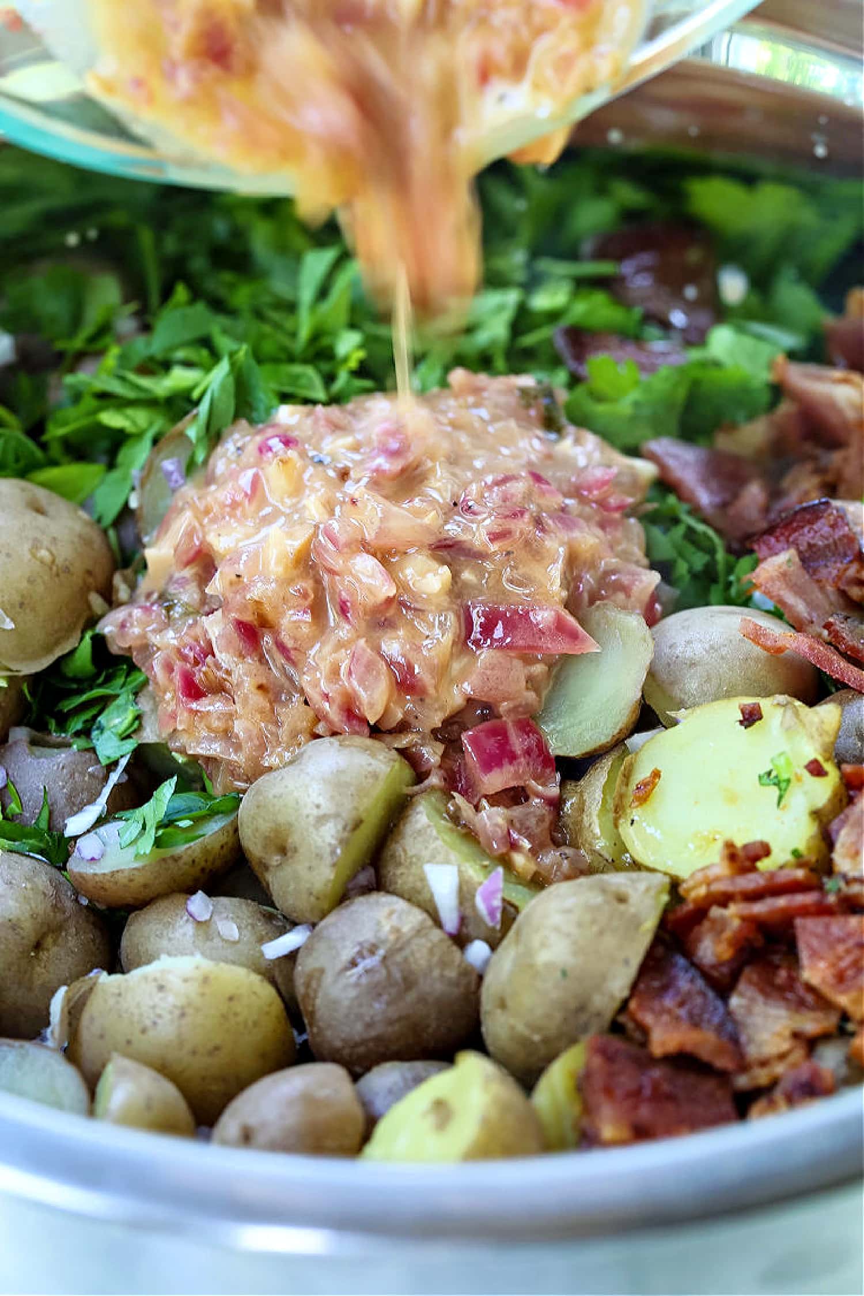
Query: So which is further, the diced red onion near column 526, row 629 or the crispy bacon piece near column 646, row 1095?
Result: The farther one is the diced red onion.
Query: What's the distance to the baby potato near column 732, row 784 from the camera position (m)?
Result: 0.30 meters from the camera.
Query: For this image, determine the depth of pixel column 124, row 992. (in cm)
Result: Looks like 29 centimeters.
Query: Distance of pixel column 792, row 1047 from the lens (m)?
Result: Roughly 0.27 meters.
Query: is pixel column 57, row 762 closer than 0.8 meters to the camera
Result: Yes
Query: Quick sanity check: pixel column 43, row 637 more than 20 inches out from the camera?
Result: No
